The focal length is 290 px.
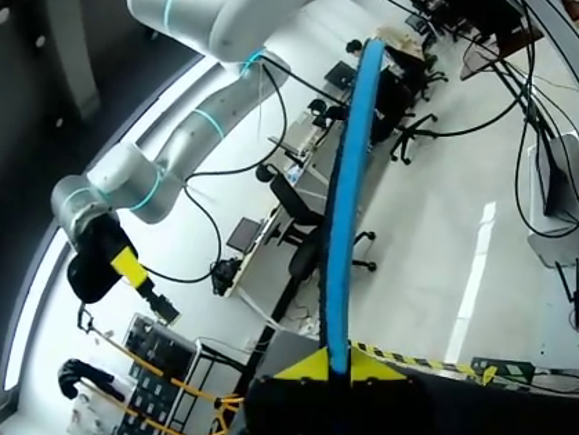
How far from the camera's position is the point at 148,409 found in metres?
2.130

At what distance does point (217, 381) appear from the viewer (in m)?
2.761

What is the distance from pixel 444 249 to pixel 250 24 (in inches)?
64.07

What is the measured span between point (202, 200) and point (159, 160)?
2.705m

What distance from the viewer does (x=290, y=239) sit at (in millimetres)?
2504

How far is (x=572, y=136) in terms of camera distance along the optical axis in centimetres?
64.4

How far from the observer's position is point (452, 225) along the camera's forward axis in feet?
5.149

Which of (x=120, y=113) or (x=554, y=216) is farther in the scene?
(x=120, y=113)

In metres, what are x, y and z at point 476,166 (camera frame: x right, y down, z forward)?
(1.247, -0.382, 1.671)

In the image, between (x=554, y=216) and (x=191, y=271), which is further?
(x=191, y=271)

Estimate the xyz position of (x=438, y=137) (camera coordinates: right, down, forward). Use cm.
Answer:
(137.9, -79.7, 243.4)

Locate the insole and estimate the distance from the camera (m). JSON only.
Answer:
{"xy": [343, 239], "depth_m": 0.082}

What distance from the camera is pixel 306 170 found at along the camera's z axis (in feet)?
10.132

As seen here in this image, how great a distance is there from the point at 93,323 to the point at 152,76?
2.602m

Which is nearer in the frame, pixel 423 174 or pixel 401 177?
pixel 423 174

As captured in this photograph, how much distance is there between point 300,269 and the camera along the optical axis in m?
2.211

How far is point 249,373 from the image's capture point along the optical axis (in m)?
2.858

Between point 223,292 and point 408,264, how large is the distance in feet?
6.077
